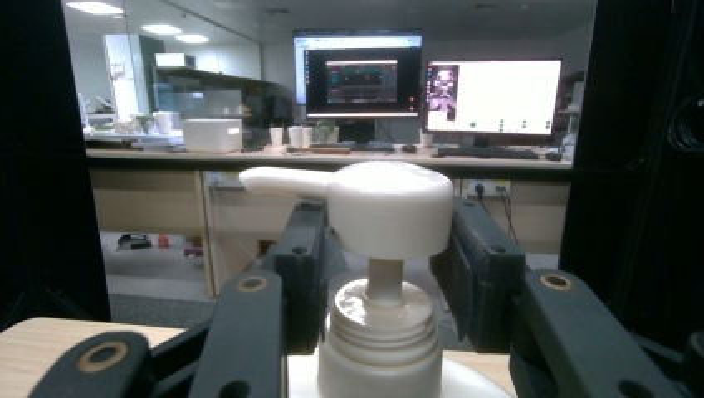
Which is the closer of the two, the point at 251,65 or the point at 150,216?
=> The point at 150,216 is the nearer one.
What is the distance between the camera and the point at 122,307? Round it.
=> The depth is 1.8 m.
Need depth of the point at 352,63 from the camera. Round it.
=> Maybe 1.8 m.
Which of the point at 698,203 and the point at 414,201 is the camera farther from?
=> The point at 698,203, I'd say.
